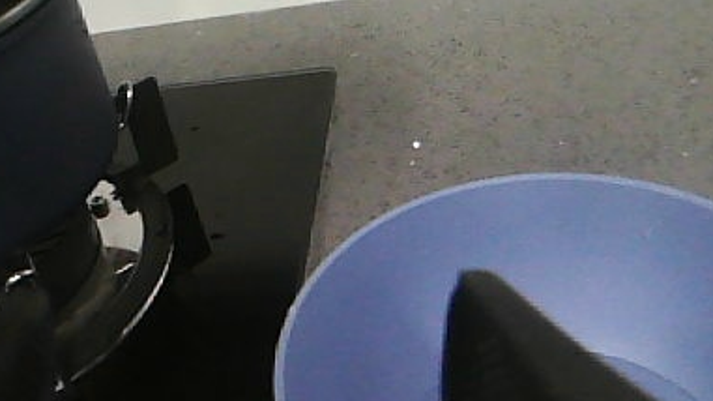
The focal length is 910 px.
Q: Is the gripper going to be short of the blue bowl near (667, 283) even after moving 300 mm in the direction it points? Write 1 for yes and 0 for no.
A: 0
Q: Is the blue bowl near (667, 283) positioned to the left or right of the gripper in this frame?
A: Right
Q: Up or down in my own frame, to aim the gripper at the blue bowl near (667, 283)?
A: Down
